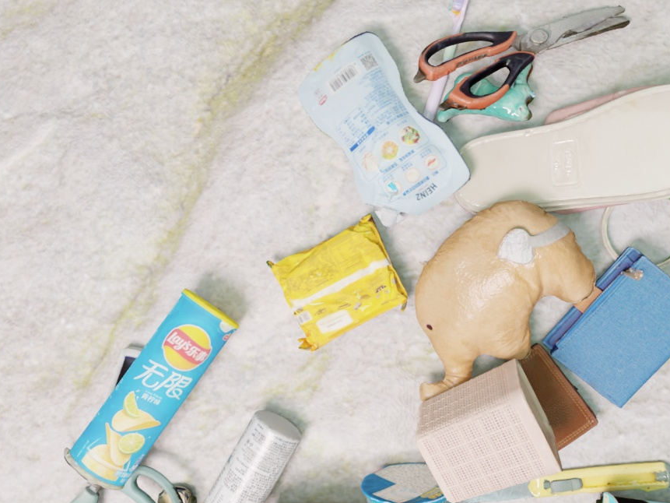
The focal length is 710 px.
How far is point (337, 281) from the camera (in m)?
0.73
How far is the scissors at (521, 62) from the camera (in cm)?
70.7
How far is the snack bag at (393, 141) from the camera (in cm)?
73.7
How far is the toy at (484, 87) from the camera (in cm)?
72.5
